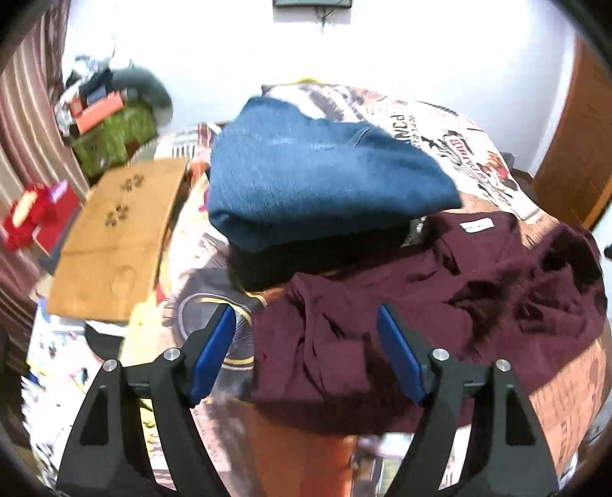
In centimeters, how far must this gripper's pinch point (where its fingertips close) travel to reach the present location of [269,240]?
7.9

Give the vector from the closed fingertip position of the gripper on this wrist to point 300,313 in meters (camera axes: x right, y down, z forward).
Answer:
(-0.005, 0.023, 0.066)

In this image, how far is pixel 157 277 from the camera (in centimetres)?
37.4

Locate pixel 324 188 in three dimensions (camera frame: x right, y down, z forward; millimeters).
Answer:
(13, -43, 172)

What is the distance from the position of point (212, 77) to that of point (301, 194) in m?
1.380

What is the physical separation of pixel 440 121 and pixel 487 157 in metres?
0.181

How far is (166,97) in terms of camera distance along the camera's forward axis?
1021 mm

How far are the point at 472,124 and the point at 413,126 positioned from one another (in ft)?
1.084

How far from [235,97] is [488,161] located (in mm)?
1317

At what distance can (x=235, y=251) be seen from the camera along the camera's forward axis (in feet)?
0.805

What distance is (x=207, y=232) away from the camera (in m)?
0.316

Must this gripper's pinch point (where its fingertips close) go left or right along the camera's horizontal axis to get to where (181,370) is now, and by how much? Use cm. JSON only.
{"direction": "left", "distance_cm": 4.3}

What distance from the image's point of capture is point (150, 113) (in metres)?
1.085

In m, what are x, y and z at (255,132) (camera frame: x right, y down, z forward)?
(-0.054, -0.120, 0.222)

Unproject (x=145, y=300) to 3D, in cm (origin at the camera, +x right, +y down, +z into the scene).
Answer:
(-28.0, 9.5, 33.2)

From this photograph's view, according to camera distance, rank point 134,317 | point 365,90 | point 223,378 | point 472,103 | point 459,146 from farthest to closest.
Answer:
1. point 472,103
2. point 365,90
3. point 459,146
4. point 134,317
5. point 223,378

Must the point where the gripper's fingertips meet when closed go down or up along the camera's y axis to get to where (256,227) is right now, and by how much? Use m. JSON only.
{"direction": "up", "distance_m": 0.049}

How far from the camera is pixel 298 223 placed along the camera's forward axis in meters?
0.181

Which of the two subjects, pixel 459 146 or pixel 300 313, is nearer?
pixel 300 313

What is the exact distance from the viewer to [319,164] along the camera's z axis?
18.8 cm

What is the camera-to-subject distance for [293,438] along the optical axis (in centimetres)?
16.0

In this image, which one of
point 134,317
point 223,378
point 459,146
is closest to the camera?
point 223,378

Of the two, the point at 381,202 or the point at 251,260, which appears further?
the point at 251,260

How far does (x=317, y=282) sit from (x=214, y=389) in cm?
14.1

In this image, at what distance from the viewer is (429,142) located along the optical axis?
0.491 m

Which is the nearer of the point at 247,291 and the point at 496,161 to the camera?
the point at 247,291

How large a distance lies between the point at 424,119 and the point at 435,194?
1.571 feet
